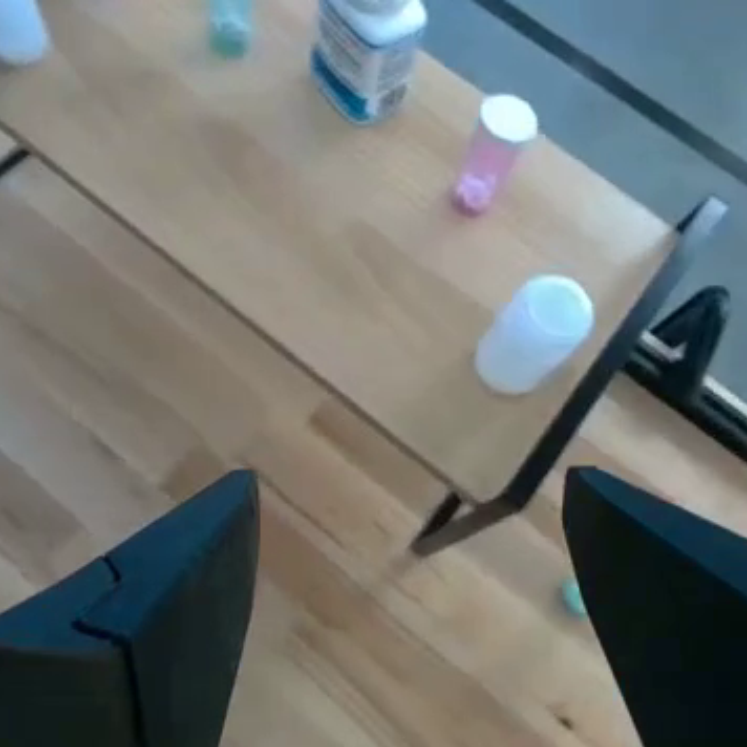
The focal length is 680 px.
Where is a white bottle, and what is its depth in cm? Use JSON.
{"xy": [534, 332], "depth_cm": 26.6}
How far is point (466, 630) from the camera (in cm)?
42.6
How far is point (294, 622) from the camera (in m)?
0.412
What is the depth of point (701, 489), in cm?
48.3
